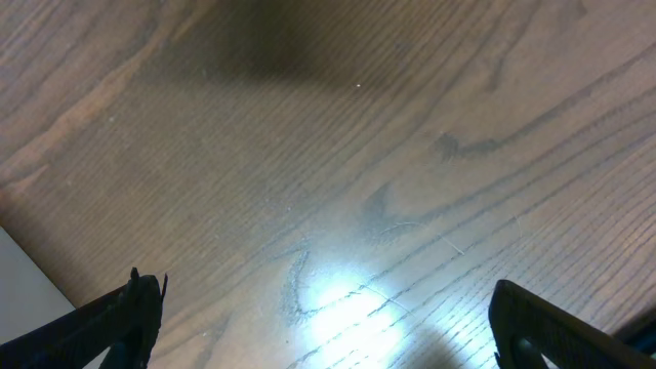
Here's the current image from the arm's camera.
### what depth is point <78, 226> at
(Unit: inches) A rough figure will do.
10 inches.

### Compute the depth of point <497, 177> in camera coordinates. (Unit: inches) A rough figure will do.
10 inches.

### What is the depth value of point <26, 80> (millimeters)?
250 millimeters.

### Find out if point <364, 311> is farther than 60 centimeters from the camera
No.

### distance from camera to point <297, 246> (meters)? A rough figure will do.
0.25 meters.

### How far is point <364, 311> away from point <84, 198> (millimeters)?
235 millimeters.

